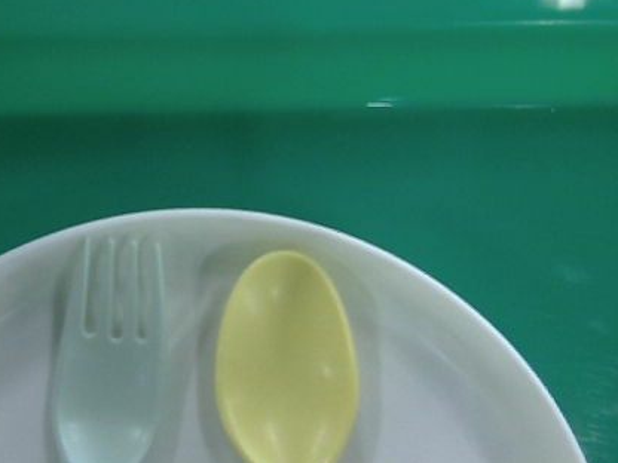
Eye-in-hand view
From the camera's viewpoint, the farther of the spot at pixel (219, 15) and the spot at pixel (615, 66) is the spot at pixel (615, 66).
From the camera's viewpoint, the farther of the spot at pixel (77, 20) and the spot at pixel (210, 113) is the spot at pixel (210, 113).
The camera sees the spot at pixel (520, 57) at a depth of 6 inches.
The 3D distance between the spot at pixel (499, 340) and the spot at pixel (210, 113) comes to 3 inches.
